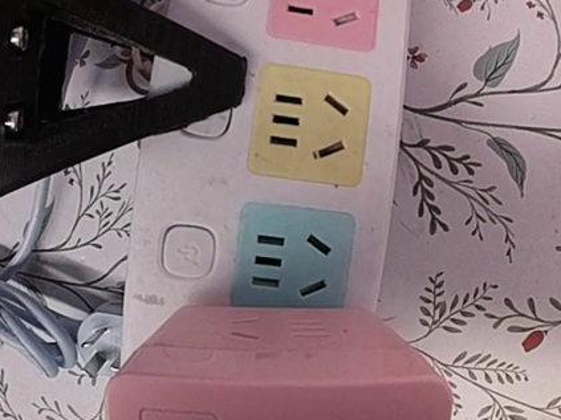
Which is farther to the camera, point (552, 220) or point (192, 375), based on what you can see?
point (552, 220)

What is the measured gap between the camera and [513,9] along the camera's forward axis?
177 mm

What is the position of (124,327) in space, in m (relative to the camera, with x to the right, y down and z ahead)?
(-0.048, 0.037, 0.131)

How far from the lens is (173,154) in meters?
0.13

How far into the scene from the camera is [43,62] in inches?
4.30

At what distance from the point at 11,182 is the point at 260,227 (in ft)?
0.23

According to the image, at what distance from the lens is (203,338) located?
91mm

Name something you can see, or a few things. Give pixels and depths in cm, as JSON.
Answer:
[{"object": "socket", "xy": [190, 191], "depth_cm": 12.9}]

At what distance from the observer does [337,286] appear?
13.4 centimetres

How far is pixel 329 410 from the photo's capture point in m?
0.07

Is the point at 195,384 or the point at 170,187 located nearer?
the point at 195,384

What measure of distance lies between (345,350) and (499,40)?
165mm

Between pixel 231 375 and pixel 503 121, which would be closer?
pixel 231 375

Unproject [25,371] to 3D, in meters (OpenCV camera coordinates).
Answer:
(-0.150, 0.096, 0.226)

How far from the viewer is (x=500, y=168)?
0.18 metres

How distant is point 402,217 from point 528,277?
61 millimetres

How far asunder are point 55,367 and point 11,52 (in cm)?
15.0

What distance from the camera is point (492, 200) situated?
17.6 cm
